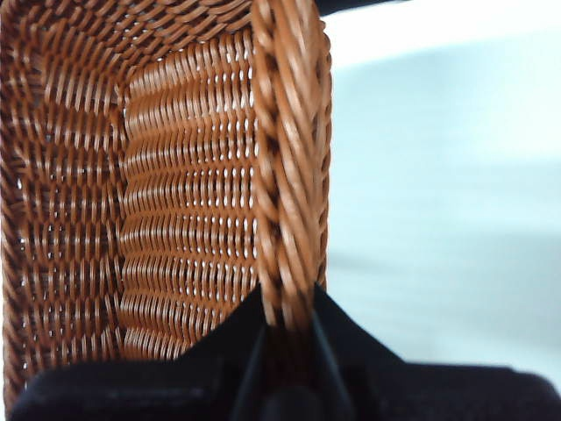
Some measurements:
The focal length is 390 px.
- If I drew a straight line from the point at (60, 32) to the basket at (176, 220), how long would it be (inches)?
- Best guess: 4.9 in.
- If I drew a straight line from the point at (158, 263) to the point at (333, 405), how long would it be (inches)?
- Best guess: 6.7 in.
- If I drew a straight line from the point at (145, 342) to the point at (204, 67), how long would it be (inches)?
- Best guess: 6.2 in.
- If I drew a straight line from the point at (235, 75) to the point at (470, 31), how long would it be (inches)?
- Best guess: 9.3 in.
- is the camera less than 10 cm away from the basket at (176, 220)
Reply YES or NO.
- NO
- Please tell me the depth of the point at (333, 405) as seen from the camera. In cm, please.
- The depth is 8.0 cm.
